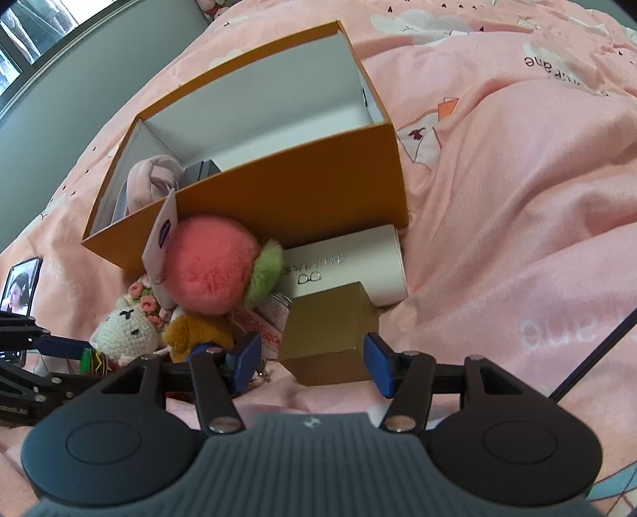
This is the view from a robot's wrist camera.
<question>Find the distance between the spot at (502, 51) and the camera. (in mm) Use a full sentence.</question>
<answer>From where the picture was taken, the spot at (502, 51) is about 263 mm away.</answer>
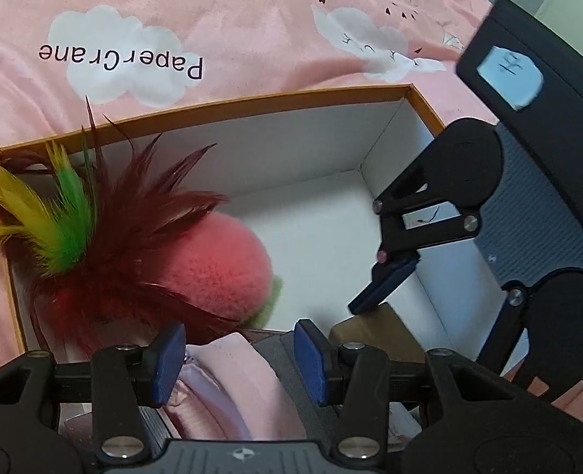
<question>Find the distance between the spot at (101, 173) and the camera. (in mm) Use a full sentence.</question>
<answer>From where the picture was taken, the spot at (101, 173) is about 199 mm away.</answer>
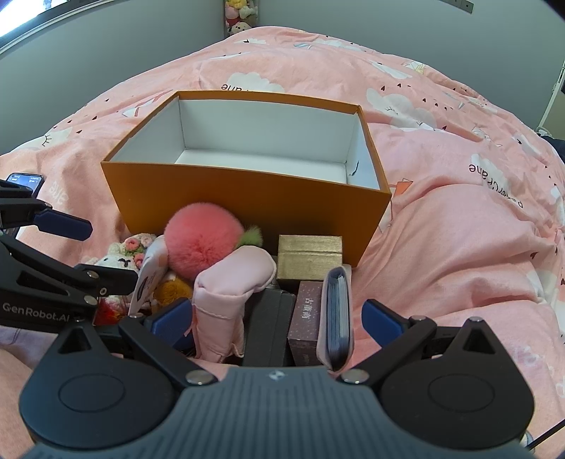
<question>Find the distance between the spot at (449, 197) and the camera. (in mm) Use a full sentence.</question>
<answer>From where the picture was taken, the spot at (449, 197) is about 284 mm away.</answer>
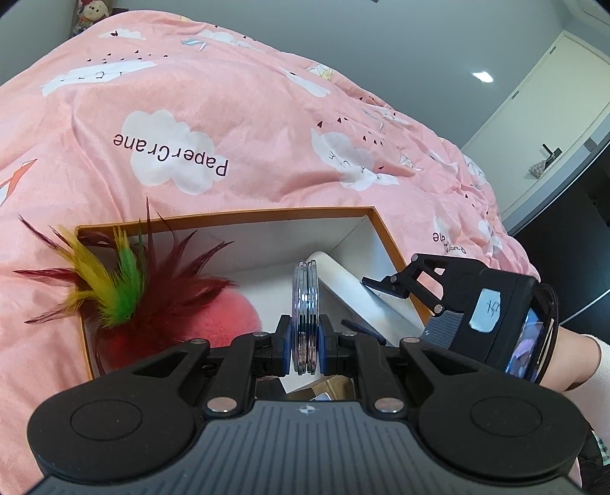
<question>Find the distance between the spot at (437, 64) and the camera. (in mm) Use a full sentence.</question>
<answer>From where the picture was taken, the spot at (437, 64) is about 1593 mm away.</answer>
